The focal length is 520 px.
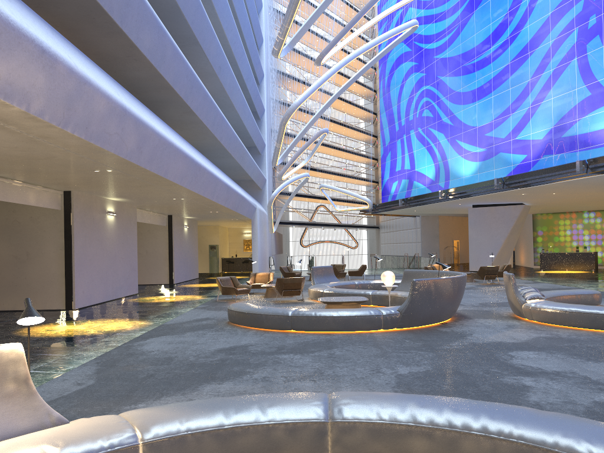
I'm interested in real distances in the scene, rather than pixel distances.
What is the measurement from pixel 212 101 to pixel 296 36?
14.0ft

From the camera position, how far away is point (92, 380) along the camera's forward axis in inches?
262

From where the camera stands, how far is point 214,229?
1512 inches

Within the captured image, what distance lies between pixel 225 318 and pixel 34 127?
6.32m

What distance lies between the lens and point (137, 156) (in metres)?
10.8

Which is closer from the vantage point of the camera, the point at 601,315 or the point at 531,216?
the point at 601,315

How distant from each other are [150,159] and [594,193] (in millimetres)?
23055

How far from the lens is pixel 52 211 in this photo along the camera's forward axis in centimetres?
1509

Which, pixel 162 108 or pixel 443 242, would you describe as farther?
pixel 443 242

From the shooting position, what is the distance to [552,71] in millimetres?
23209

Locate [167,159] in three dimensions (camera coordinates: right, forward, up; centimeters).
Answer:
(-325, 1259, 204)

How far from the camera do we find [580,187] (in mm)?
24059

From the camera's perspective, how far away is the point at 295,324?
10.0 meters

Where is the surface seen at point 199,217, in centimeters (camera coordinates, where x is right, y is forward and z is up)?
(-557, 2845, 147)

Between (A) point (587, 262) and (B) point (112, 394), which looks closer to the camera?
(B) point (112, 394)

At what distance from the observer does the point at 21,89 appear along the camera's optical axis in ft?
21.2

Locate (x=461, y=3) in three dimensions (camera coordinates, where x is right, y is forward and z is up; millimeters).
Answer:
(9106, 29835, 13761)

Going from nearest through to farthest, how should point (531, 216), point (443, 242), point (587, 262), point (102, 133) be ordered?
point (102, 133) → point (587, 262) → point (531, 216) → point (443, 242)

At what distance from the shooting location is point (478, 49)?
93.1ft

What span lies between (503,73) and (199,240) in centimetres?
2297

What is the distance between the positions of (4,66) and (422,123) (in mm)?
31178

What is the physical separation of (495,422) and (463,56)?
97.7 ft

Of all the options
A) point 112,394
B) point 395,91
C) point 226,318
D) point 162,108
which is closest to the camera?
point 112,394
